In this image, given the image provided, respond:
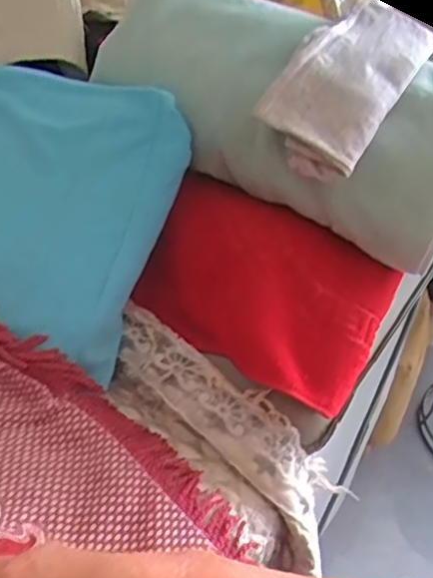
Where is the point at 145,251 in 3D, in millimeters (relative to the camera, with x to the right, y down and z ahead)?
(-60, -31, 553)

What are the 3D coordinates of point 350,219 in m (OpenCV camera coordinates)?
(0.111, -0.058, 0.540)

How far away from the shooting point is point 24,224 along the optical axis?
0.57 meters

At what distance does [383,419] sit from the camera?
1009 millimetres

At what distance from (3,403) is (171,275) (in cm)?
17.5

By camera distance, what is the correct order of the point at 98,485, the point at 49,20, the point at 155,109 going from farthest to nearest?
1. the point at 49,20
2. the point at 155,109
3. the point at 98,485

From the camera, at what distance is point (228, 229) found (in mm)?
553

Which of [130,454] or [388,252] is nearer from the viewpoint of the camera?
[130,454]

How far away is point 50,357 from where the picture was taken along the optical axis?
20.66 inches

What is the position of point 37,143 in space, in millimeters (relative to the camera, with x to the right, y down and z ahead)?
(-149, -120, 557)

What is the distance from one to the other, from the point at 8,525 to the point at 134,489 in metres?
0.09

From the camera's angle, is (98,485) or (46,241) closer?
(98,485)

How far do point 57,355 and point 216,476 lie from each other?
0.16 m

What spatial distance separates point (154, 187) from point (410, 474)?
3.144 ft

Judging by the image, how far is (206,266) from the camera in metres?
0.56

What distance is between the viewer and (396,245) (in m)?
0.54

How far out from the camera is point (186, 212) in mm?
576

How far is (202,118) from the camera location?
1.866ft

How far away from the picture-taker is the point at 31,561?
310 mm

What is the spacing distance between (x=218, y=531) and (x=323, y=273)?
0.22 m

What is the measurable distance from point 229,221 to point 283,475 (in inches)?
8.48

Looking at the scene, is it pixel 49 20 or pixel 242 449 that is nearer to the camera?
pixel 242 449

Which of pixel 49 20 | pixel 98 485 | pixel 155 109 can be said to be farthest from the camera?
pixel 49 20
